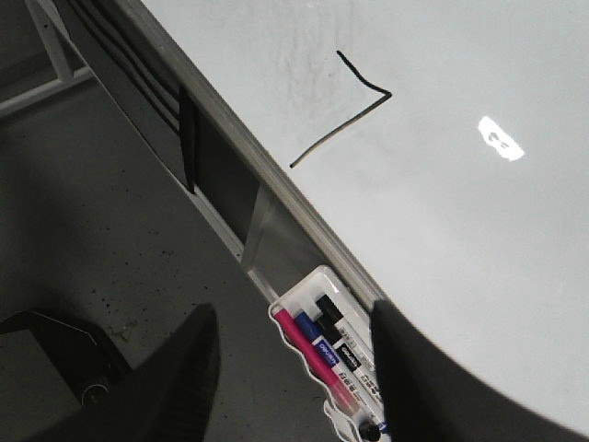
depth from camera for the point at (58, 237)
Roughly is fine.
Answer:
Maybe 1.14 m.
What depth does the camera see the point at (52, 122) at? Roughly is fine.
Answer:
I'd say 1.25 m.
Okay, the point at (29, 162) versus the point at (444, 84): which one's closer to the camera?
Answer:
The point at (444, 84), it seems.
